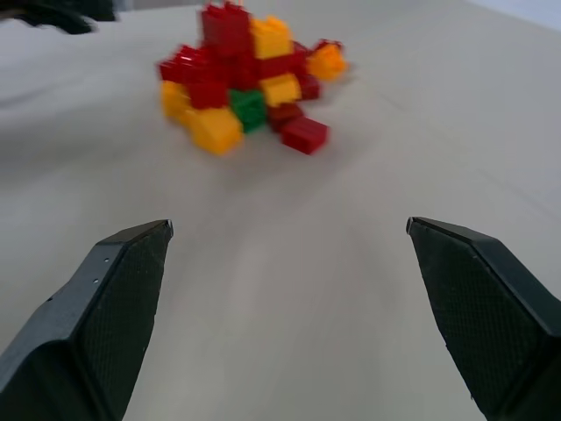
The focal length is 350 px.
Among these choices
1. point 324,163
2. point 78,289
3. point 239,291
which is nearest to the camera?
point 78,289

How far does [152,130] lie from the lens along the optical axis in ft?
0.99

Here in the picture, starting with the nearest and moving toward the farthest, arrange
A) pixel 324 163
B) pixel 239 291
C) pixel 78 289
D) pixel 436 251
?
1. pixel 78 289
2. pixel 436 251
3. pixel 239 291
4. pixel 324 163

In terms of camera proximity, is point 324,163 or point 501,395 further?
point 324,163

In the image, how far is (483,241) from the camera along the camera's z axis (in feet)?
0.25

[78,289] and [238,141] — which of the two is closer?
[78,289]

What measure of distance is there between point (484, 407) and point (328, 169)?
0.711 ft

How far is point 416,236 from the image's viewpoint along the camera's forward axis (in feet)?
0.33

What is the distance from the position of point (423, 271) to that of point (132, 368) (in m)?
0.08

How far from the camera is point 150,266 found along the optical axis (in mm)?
86

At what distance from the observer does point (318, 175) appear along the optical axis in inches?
10.53

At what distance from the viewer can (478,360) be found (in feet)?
0.23

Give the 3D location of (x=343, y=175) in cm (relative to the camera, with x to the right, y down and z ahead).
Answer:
(5.2, -2.7, 26.8)

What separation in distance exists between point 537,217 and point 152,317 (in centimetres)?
26.1

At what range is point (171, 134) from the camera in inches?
11.72

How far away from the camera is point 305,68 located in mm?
322

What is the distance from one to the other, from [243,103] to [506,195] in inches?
8.38

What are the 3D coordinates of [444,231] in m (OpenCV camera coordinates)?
(0.042, 0.005, 0.085)

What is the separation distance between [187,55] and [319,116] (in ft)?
0.43

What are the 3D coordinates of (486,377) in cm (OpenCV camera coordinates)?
(4.2, 3.3, 6.8)

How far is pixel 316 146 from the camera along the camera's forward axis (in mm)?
280

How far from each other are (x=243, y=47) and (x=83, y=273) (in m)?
0.24
